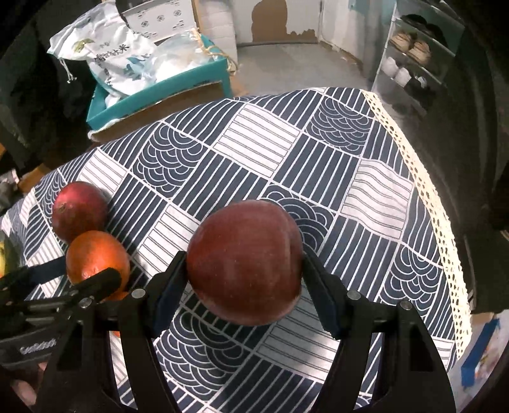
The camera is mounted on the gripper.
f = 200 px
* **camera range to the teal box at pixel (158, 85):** 12.8 in.
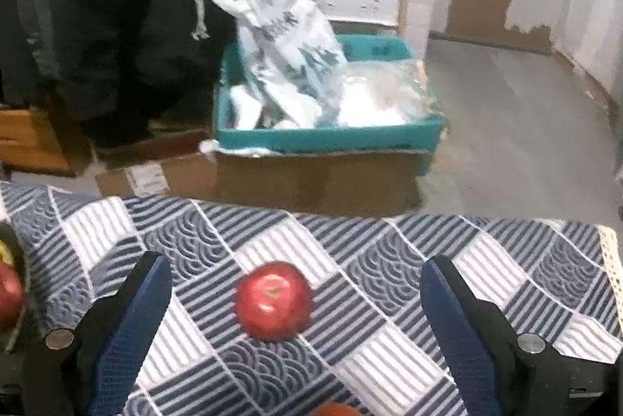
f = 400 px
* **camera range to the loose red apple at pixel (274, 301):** 12.2 in.
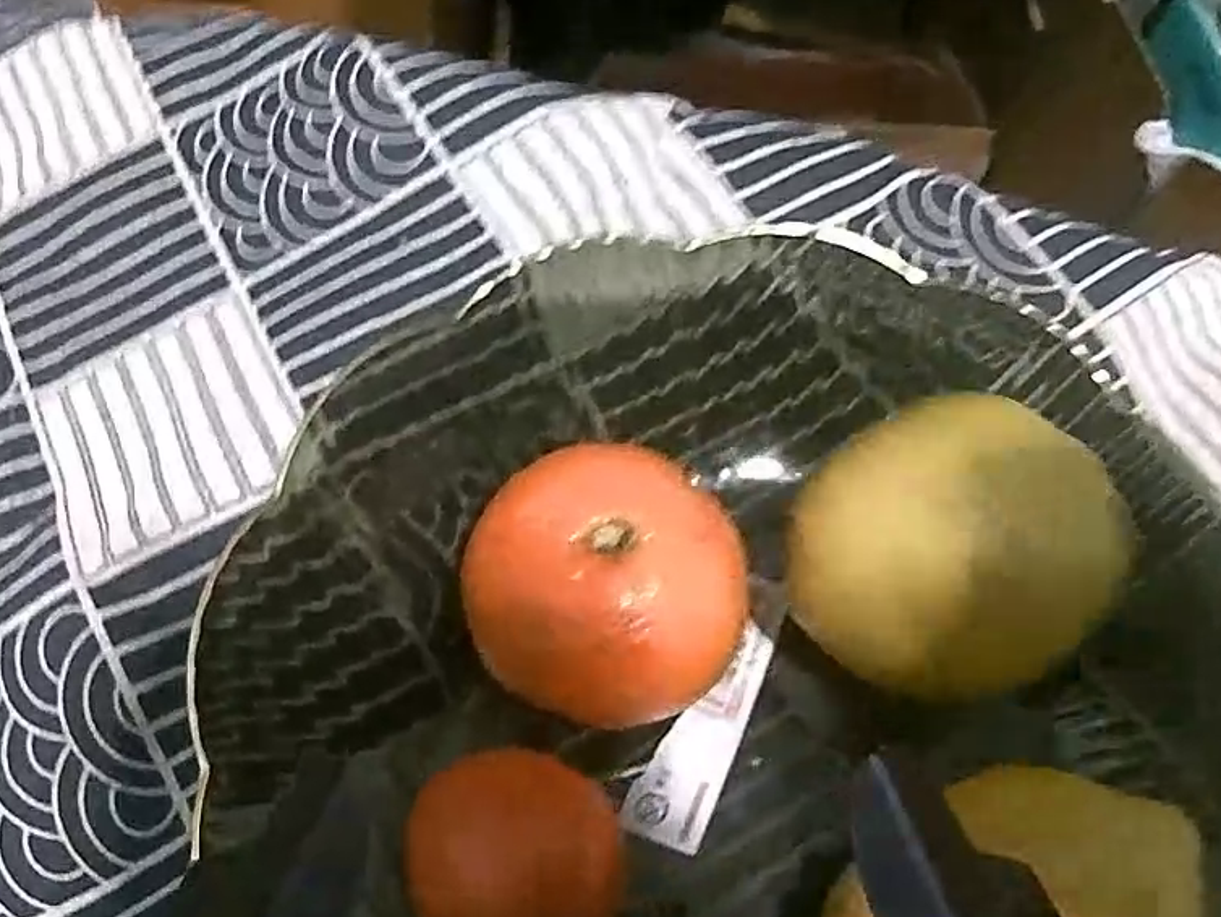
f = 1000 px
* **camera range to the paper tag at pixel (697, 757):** 9.2 in.
